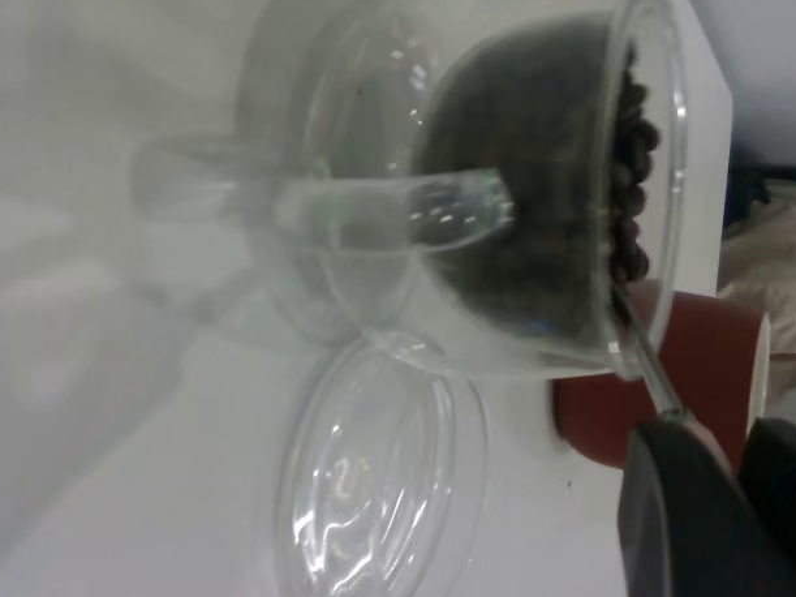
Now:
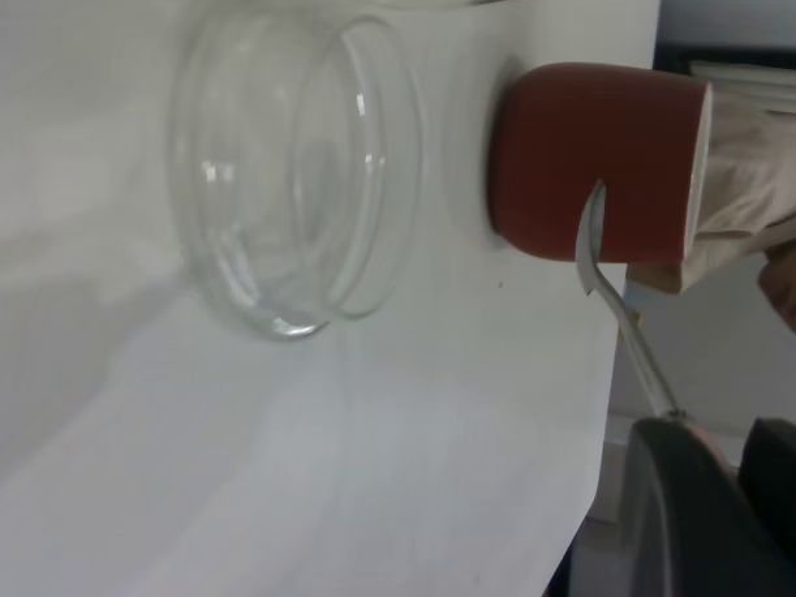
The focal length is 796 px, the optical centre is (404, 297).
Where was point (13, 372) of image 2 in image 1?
out of view
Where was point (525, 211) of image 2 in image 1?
[589, 423]
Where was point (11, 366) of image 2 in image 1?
out of view
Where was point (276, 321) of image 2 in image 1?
out of view
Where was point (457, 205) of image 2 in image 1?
[524, 420]
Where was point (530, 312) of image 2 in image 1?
[600, 487]
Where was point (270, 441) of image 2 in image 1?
out of view
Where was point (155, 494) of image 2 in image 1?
out of view
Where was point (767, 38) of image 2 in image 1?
out of view
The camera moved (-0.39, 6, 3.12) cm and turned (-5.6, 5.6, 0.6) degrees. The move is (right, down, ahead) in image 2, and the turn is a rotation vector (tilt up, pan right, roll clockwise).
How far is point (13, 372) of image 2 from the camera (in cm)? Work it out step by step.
Match in image 1: out of view, so can't triangulate
Estimated depth ≈ 14.4 cm
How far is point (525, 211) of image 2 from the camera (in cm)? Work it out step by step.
Match in image 1: (589, 423)
Lens distortion: small
With the camera's turn undone = (589, 423) rotated by (5.6, -5.6, -0.6) degrees = (508, 341)
Shift in y = 341 - 211 = 130 px
Pixels from centre = 341 - 297 = 44 px
Depth = (focal length * move down - pixels from centre * move ahead) / shift = (796 * 6 - 44 * 3.12) / 130 = (4776 - 137.28) / 130 = 4638.72 / 130 = 35.7 cm
